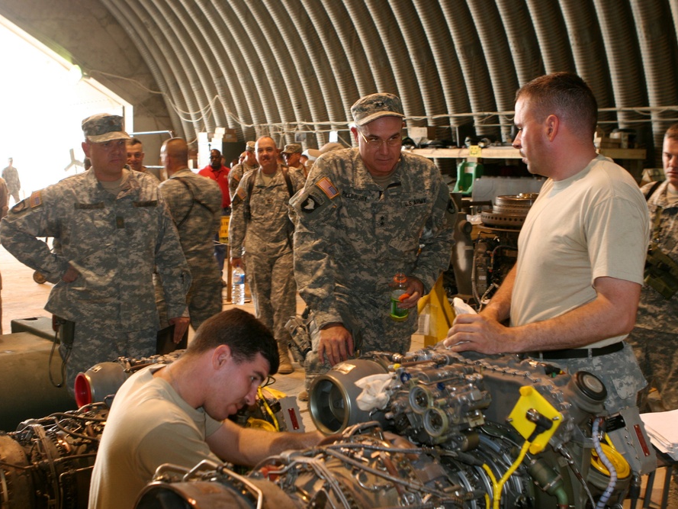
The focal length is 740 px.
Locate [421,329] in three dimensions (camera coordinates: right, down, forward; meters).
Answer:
(0.65, 0.59, 5.85)

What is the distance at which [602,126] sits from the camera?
9430 mm

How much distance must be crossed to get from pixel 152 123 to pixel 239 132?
3.14m

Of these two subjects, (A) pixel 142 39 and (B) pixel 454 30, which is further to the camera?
(A) pixel 142 39

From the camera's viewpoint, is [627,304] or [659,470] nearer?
[627,304]

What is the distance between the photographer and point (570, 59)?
995 cm

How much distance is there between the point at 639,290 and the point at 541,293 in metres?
0.30

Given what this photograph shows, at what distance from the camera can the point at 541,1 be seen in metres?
9.21

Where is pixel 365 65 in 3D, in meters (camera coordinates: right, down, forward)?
(0.46, -3.30, 12.92)

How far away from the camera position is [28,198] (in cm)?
392

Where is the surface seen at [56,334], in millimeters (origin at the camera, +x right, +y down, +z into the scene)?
(-1509, 428, 3933)

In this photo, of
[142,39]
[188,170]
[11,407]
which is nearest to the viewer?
[11,407]

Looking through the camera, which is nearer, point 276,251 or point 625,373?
point 625,373

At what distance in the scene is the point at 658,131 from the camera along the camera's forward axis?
8.77 meters

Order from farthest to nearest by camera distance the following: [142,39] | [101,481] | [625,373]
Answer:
1. [142,39]
2. [625,373]
3. [101,481]

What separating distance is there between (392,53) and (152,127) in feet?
28.3

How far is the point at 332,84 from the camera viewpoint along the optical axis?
1387cm

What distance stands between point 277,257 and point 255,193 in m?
0.63

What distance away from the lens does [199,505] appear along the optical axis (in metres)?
1.32

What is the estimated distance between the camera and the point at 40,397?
4095 mm

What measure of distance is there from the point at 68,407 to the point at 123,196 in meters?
1.28

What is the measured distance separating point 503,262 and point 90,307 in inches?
133

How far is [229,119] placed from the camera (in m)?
16.7
